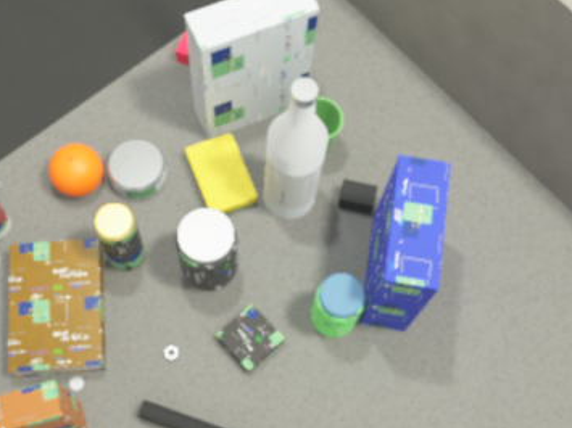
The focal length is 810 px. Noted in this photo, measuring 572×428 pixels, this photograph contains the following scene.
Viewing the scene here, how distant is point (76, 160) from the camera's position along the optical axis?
1.122m

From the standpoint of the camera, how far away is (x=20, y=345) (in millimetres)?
1054

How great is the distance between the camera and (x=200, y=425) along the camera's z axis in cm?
103.9

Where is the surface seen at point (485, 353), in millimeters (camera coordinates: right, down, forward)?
(276, 193, 1122)

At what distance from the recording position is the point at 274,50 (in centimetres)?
107.6

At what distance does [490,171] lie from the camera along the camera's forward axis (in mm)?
1228

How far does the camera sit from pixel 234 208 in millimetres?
1168

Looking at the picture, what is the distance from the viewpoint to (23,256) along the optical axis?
1.100 meters

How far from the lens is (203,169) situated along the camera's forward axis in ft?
3.857

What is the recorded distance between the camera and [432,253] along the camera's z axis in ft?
3.128
